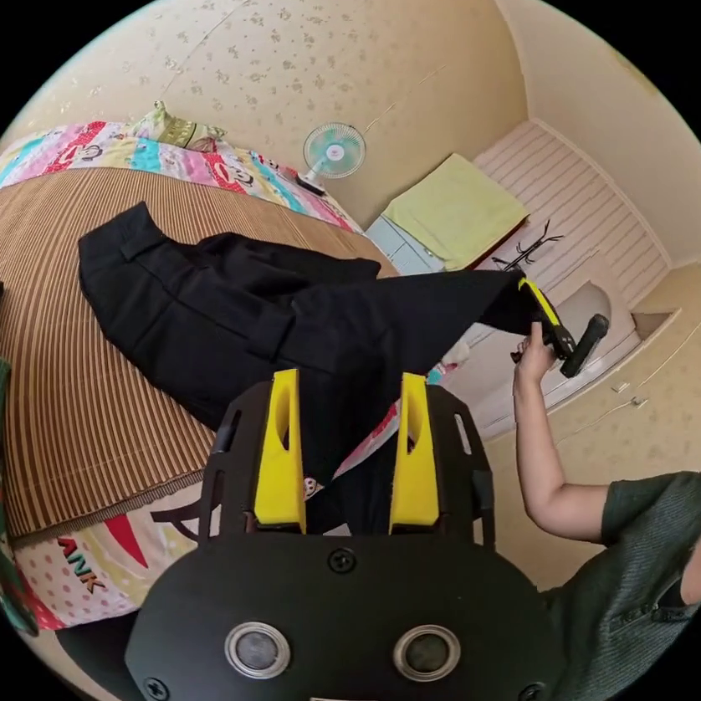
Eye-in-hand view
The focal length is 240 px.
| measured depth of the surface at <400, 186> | 2108mm. |
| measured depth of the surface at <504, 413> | 2088mm. |
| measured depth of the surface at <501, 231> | 1785mm. |
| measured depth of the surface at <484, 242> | 1867mm. |
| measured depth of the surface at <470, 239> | 1919mm. |
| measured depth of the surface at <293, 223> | 814mm. |
